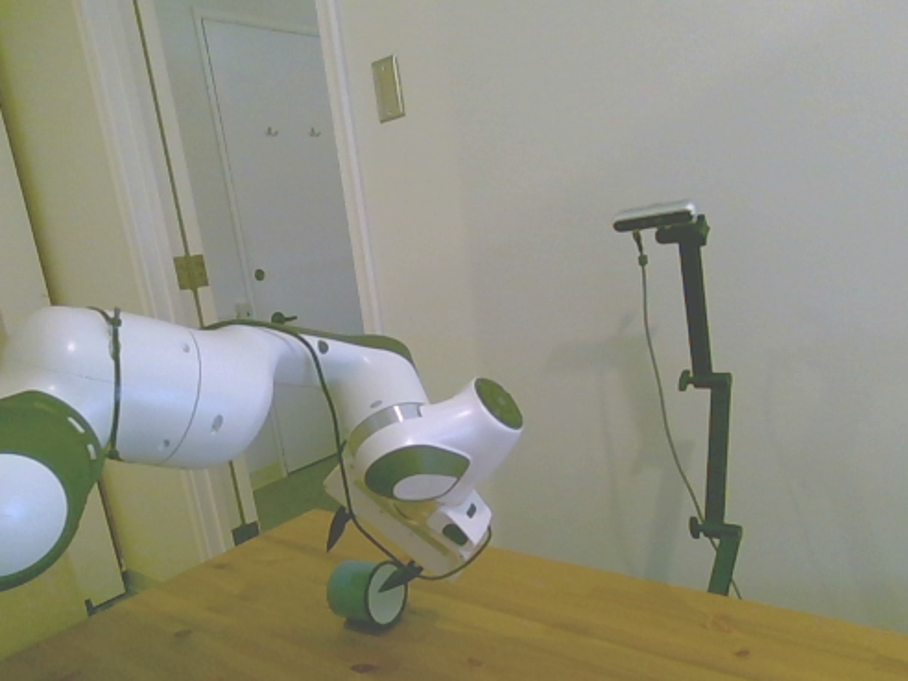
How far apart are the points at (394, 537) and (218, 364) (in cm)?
41.4
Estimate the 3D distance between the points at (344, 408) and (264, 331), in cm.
13.4
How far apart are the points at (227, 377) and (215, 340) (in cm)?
3.3
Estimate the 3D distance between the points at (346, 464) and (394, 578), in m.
0.174
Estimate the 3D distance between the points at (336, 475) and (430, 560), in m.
0.152
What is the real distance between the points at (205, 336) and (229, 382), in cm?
4.0
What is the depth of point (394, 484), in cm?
70.2
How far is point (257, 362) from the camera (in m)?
0.571
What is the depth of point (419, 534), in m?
0.868
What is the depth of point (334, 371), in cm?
73.5
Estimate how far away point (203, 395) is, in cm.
51.8
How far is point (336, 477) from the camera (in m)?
0.875
